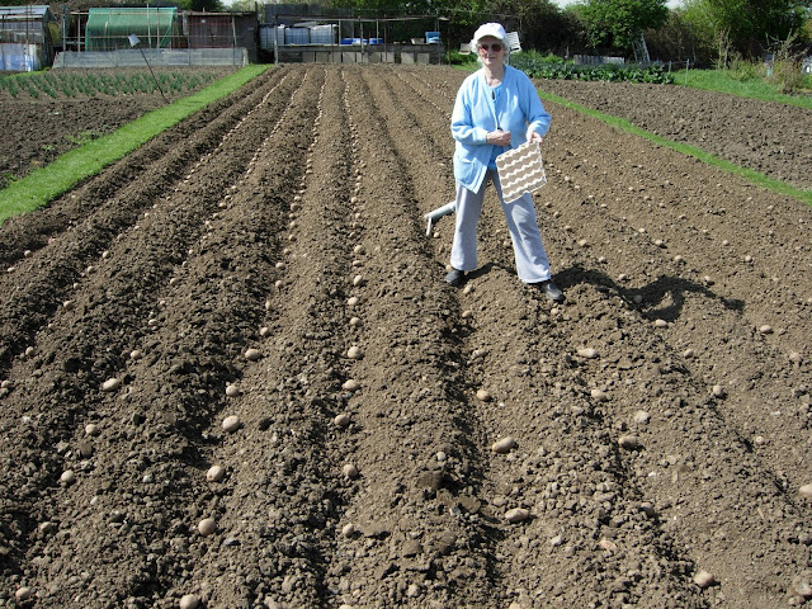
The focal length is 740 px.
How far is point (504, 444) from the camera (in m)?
3.997
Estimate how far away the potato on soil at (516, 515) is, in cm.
349.8
